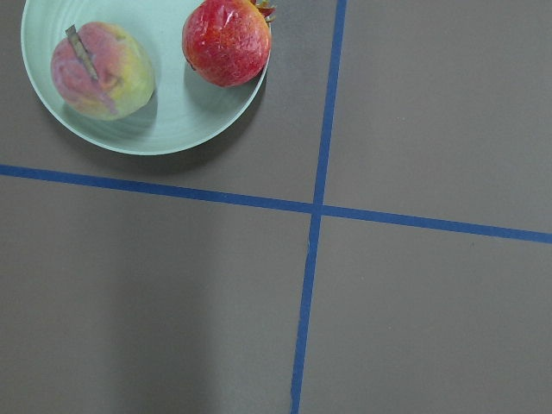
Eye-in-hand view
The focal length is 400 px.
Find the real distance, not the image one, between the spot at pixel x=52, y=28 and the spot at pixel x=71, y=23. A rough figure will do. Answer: 2 cm
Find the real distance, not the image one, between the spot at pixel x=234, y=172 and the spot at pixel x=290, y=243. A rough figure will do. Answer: 9 cm
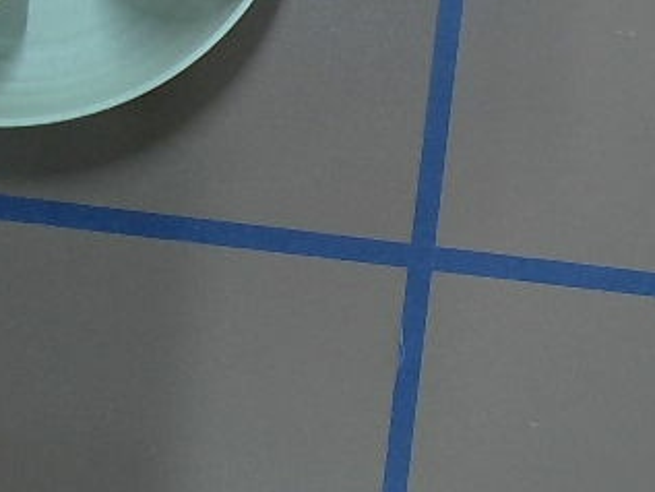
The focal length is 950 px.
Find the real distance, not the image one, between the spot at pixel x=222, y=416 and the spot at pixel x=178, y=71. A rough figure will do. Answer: 14 cm
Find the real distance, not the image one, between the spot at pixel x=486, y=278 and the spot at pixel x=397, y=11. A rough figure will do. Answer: 12 cm
